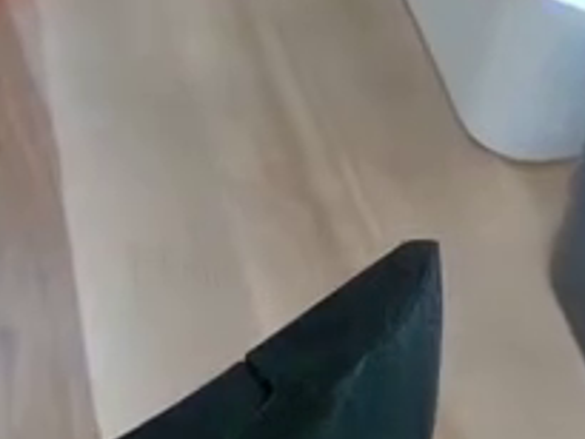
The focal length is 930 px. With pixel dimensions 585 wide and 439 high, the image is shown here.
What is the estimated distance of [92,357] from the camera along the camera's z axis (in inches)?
10.42

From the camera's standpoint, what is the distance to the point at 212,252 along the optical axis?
0.939 feet

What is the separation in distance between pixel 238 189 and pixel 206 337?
0.051m

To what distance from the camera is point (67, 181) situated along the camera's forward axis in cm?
29.6

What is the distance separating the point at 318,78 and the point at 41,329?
0.402 ft

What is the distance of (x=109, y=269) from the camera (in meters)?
0.280

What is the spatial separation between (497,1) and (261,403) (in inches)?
8.72

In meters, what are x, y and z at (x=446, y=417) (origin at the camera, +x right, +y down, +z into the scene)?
(0.043, 0.055, 0.260)

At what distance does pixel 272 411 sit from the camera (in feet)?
0.231

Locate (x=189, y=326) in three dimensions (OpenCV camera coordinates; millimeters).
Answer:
(-26, 28, 272)

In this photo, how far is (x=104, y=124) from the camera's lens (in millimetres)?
311

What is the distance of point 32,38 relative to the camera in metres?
0.329

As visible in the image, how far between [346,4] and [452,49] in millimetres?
56

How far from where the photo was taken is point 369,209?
0.299m

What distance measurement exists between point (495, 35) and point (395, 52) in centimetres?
6.8

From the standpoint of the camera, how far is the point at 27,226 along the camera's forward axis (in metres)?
0.286

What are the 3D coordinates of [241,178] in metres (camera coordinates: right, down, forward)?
(-0.014, -0.013, 0.302)
